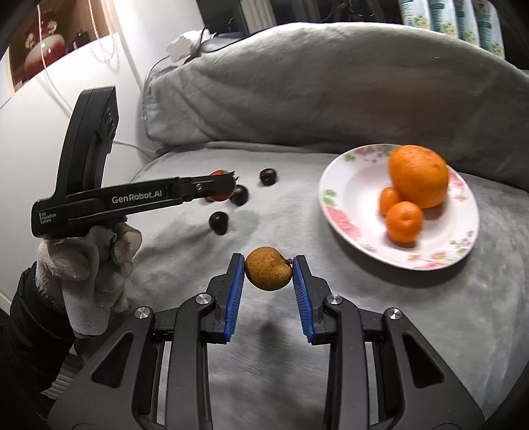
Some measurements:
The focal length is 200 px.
<question>When the small brown fruit located at (268, 271) is moved to the flowered white plate located at (353, 181), is the motion up or down in the image?
A: up
B: down</question>
<answer>A</answer>
<question>If the flowered white plate located at (353, 181) stays put, which way does the small brown fruit located at (268, 271) go to reach it, right or left?
A: left
B: right</question>
<answer>B</answer>
<question>So in this shot, is the smaller oval orange fruit located at (405, 215) right or left of the small brown fruit located at (268, 271)?
A: right
B: left</question>
<answer>A</answer>
